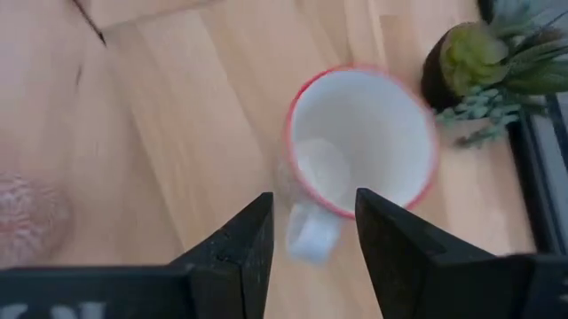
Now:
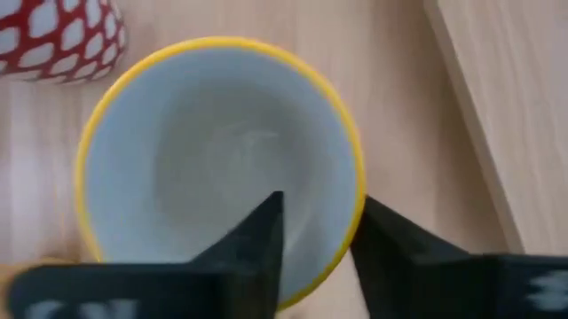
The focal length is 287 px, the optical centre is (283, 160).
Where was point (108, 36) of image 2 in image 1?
out of view
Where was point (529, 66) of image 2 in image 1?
[189, 157]
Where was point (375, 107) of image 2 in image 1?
[125, 185]
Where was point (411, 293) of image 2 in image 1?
on the gripper
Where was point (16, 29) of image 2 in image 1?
out of view
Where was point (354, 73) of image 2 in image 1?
[110, 163]
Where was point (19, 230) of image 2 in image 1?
out of view
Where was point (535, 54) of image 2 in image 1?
[193, 150]
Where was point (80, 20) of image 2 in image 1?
out of view
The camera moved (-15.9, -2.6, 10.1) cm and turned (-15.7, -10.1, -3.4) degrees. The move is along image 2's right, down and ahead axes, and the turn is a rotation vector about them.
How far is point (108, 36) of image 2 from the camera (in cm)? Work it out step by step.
In image 1: out of view, so can't triangulate
Depth by eye ≈ 15.6 cm
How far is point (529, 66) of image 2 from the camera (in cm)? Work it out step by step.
In image 1: (189, 157)
Lens distortion: small
Without the rotation = (189, 157) rotated by (15.7, 10.1, 3.4) degrees = (243, 74)
Disparity in x = 243 - 529 = -286 px
Pixels from centre = 243 - 283 = -40 px
Depth = (focal length · move right - pixels from centre · move ahead) / disparity = (287 · (-15.9) - (-40) · 10.1) / (-286) = (-4563.3 - (-404)) / (-286) = -4159.3 / (-286) = 14.5 cm
